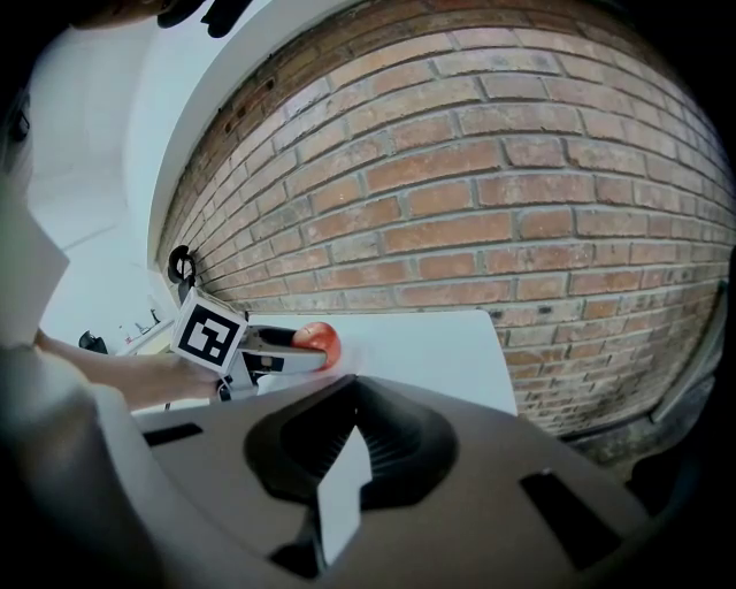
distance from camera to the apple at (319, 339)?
25.3 centimeters.
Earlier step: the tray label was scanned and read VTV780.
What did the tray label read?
The tray label read VTV780.
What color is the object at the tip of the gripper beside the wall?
Red
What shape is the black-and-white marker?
The marker is square.
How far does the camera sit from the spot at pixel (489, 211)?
22.9 centimeters.
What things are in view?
In view are a brick wall, a white table, a round red object, a gripper with a black-and-white marker, part of someone's arm, and the gray and black device in the foreground.
